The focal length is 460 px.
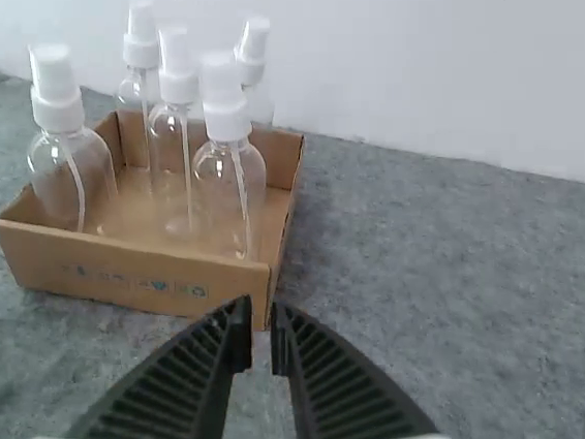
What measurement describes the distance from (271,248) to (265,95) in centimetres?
20.0

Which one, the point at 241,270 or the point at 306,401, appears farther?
the point at 241,270

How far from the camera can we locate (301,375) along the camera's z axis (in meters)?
0.098

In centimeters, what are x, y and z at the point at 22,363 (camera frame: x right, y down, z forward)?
(-14.2, 7.6, 24.8)

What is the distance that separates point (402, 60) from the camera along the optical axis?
1.393 feet

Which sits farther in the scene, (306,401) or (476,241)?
(476,241)

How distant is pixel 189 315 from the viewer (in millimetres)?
281

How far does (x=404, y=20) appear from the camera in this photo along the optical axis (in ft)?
1.322

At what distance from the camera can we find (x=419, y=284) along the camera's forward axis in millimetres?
329

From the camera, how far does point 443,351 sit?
0.942ft

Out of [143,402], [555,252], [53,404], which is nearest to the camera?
[143,402]

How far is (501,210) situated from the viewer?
0.416 meters

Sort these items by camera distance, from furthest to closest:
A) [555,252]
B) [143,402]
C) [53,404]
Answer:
1. [555,252]
2. [53,404]
3. [143,402]

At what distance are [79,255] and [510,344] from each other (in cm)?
26.7

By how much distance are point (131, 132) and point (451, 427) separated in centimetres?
30.3

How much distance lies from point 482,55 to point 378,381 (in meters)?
0.386

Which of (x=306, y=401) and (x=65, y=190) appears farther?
(x=65, y=190)

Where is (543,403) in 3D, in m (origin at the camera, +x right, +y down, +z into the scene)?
(0.145, 0.107, 0.270)

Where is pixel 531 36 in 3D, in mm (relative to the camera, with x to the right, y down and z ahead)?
(197, -151, 383)

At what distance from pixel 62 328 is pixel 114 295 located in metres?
0.032

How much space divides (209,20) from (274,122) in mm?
117

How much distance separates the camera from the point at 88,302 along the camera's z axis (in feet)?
0.927

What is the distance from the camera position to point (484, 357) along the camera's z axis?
288 millimetres
